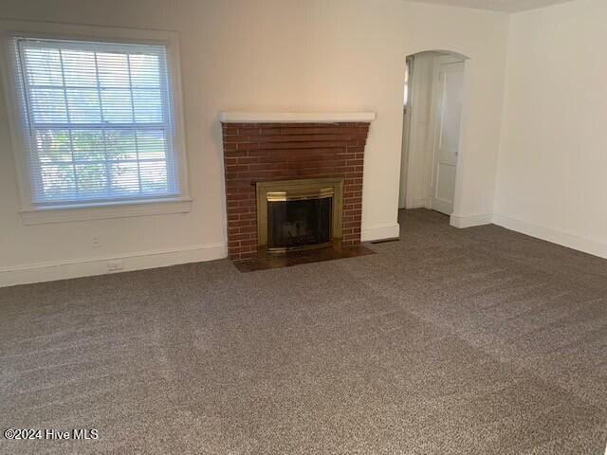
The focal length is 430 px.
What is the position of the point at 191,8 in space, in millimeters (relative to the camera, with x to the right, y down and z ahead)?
(-989, -1931, 3807)

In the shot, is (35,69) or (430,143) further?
(430,143)

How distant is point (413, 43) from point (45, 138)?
3.77 m

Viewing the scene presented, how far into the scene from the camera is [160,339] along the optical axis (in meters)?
2.88

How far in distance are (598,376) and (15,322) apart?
3798mm

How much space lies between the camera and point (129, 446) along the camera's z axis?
195 cm

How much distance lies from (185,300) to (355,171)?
2.32 meters

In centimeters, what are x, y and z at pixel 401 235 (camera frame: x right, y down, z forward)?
(119, 10, 525)

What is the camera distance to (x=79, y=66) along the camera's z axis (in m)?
3.59

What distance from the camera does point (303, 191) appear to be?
4.51 metres

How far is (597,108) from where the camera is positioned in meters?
4.39

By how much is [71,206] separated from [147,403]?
2.25m

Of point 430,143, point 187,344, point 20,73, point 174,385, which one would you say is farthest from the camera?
point 430,143

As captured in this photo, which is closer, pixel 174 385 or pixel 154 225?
pixel 174 385

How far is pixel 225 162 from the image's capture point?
417 cm

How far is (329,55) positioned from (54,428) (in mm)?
3861

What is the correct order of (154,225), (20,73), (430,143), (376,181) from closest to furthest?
1. (20,73)
2. (154,225)
3. (376,181)
4. (430,143)

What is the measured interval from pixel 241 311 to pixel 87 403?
1248 mm

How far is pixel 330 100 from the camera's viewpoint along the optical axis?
453cm

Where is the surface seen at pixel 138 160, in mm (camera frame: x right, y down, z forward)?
(-1506, -612, 3961)

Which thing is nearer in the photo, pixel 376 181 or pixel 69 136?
pixel 69 136

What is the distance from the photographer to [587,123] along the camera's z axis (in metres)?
4.50

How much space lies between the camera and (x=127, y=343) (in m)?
2.83
